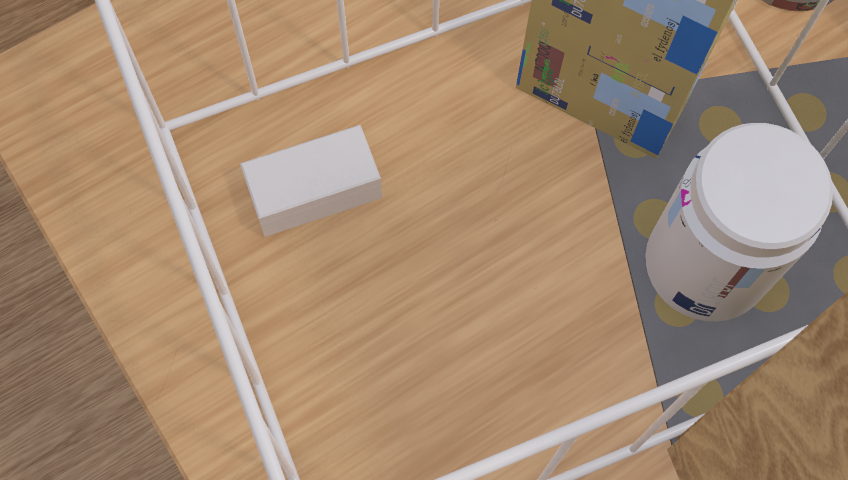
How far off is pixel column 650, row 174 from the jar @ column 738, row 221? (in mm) About 129 millimetres apart.
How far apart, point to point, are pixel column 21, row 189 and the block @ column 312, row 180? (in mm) About 158 millimetres.
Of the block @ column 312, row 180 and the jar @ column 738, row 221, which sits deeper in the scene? I think the block.
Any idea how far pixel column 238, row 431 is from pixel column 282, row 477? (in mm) About 176 millimetres.
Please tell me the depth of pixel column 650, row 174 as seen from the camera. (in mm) Close to 623 millimetres.
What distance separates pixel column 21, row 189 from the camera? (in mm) Pixel column 21, row 189 sits about 619 millimetres away.
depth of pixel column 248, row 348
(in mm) 583 millimetres or so.
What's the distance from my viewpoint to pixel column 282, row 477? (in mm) About 406 millimetres from the camera.
